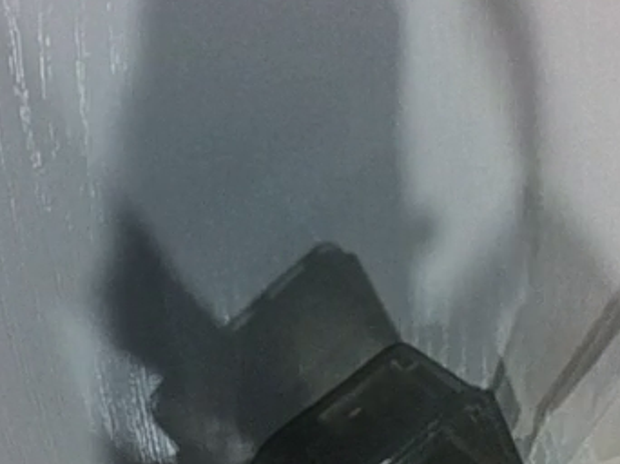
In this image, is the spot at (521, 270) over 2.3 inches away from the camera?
yes
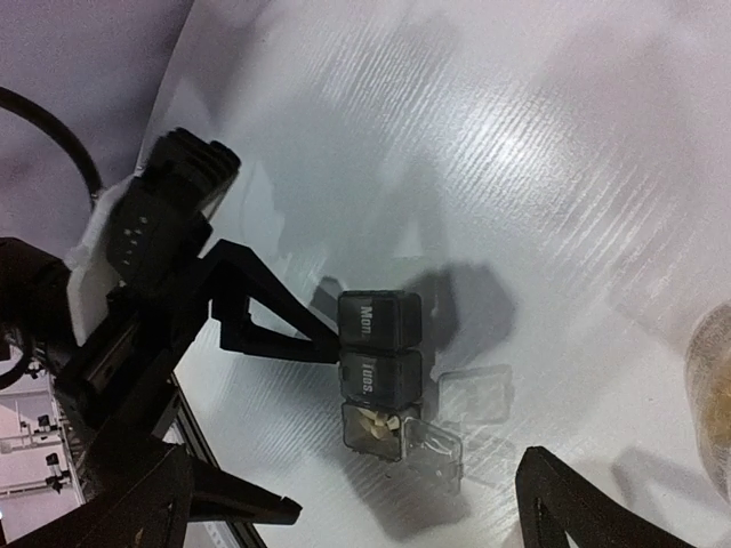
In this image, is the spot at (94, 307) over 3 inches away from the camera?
yes
